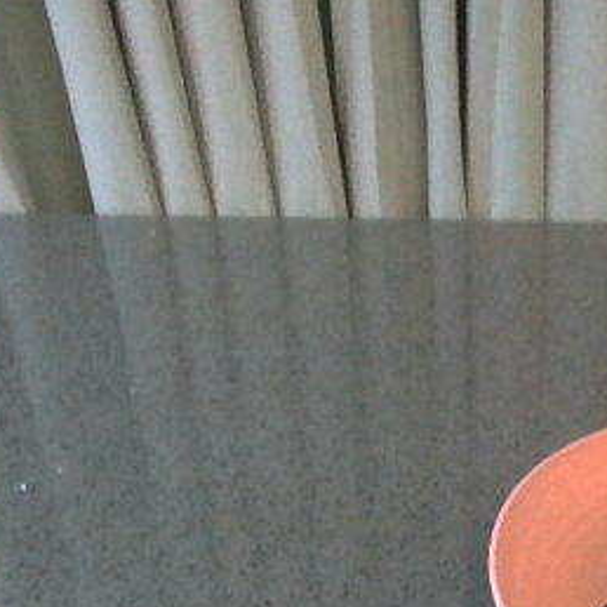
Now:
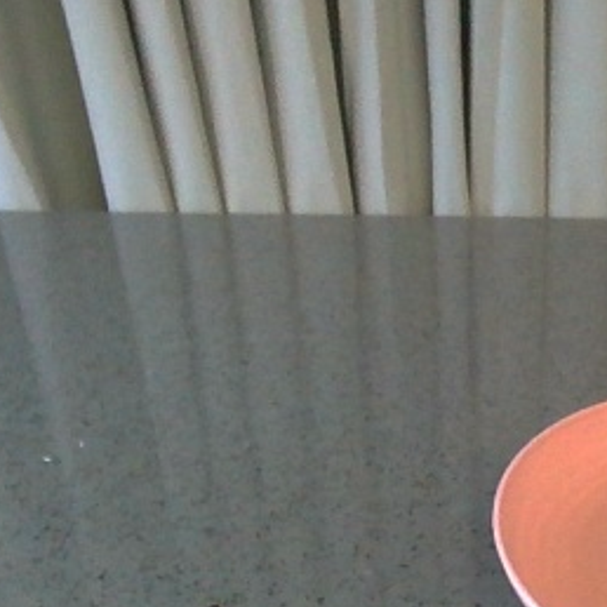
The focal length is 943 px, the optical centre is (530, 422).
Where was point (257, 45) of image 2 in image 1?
[247, 45]
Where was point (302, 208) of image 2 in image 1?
[294, 211]
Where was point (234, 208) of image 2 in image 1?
[223, 211]
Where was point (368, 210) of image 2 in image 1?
[361, 214]
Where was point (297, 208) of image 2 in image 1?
[289, 211]
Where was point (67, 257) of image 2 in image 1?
[50, 264]
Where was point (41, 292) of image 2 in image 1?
[22, 303]
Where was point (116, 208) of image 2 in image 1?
[102, 211]
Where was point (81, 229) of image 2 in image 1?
[65, 233]
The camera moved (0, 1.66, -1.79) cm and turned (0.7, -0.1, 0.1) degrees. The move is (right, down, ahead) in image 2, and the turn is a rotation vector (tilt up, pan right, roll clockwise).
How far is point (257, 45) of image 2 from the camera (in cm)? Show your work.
Same point in image 1: (247, 45)
Lens distortion: small
With the camera's turn undone = (247, 45) rotated by (-0.7, 0.1, -0.1) degrees = (249, 59)
Parallax in y = 59 - 45 = 14 px
Pixels from centre = 59 - 422 = -363 px
Depth = (focal length * move down - pixels from centre * move ahead) / parallax = (943 * 1.66 - (-363) * (-1.79)) / 14 = (1565.38 - 649.77) / 14 = 915.61 / 14 = 65.4 cm
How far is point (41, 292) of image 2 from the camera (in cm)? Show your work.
Same point in image 1: (22, 303)
Lens distortion: small
With the camera's turn undone = (22, 303) rotated by (-0.7, 0.1, -0.1) degrees = (25, 316)
Parallax in y = 316 - 292 = 24 px
Pixels from centre = 316 - 422 = -106 px
Depth = (focal length * move down - pixels from centre * move ahead) / parallax = (943 * 1.66 - (-106) * (-1.79)) / 24 = (1565.38 - 189.74) / 24 = 1375.64 / 24 = 57.3 cm
